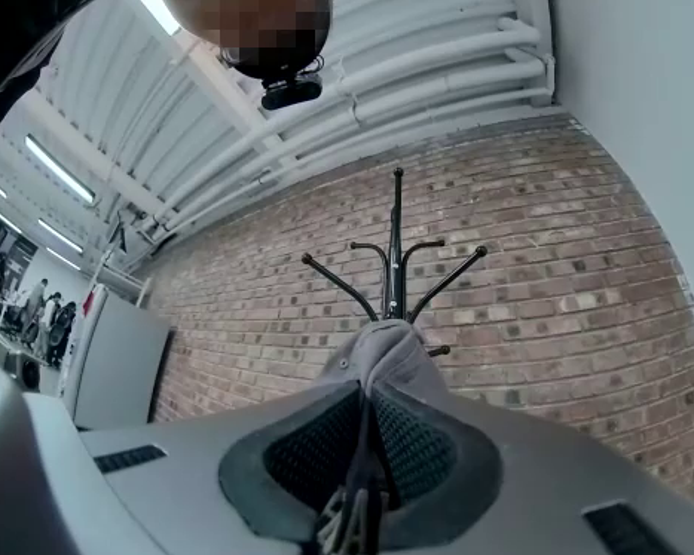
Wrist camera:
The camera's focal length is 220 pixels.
Pixel (289, 232) is at a depth of 125.7 cm.
From the viewpoint of this photo, pixel (482, 141) is 90.8 cm away.
Measured from the camera, pixel (409, 235) is 85.2 cm away.
Checking pixel (345, 204) against pixel (501, 356), the one with less depth is pixel (501, 356).
The distance between the lens and pixel (195, 86) is 117.3 cm.
Pixel (228, 328) lies at roughly 112.0 cm from the camera.
Between pixel (482, 141) and pixel (228, 328), the distance is 165.0 cm.
